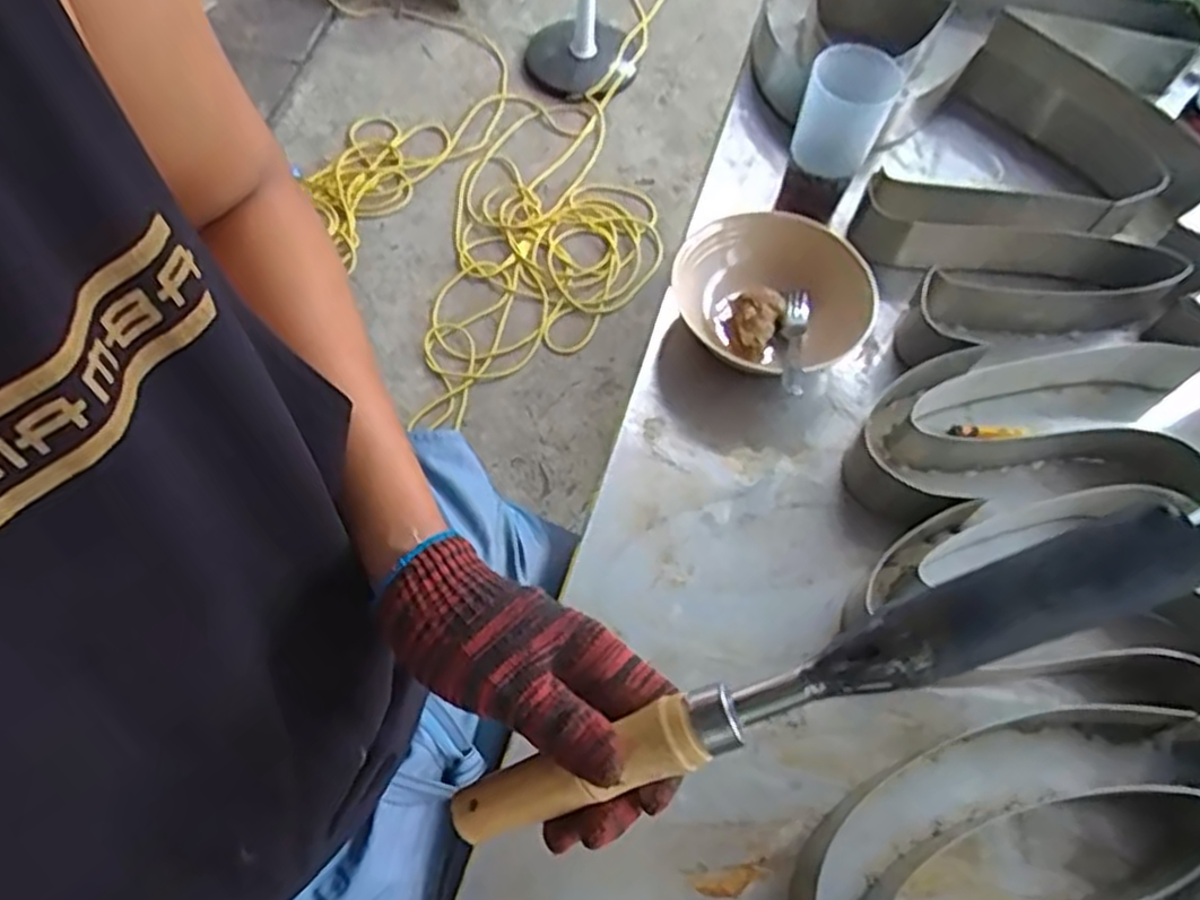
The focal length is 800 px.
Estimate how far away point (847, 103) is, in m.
0.653
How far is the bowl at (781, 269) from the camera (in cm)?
69.2
